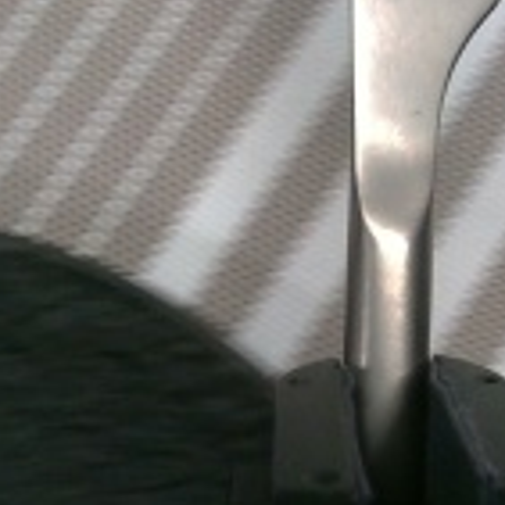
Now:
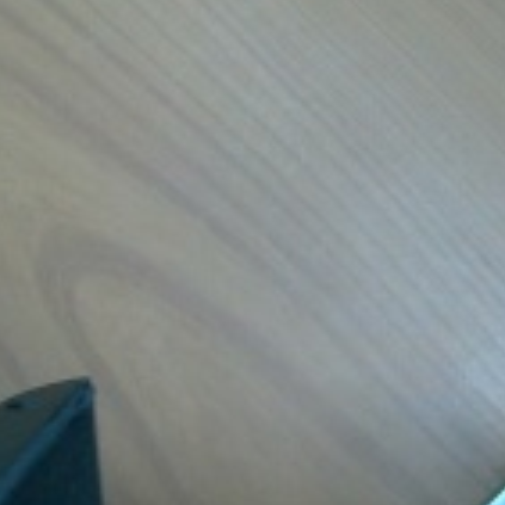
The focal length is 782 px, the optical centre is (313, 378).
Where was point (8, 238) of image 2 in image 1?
out of view
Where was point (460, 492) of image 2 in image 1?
out of view
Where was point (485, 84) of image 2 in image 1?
out of view
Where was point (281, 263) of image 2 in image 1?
out of view
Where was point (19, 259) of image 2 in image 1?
out of view
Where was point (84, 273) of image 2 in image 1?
out of view
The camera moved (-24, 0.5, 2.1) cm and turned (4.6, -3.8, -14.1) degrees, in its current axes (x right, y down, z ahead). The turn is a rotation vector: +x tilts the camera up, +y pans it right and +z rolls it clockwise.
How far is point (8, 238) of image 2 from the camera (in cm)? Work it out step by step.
In image 1: out of view, so can't triangulate
Estimated depth ~ 15.3 cm
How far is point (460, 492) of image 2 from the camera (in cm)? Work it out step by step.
In image 1: out of view, so can't triangulate
Estimated depth ~ 14.1 cm
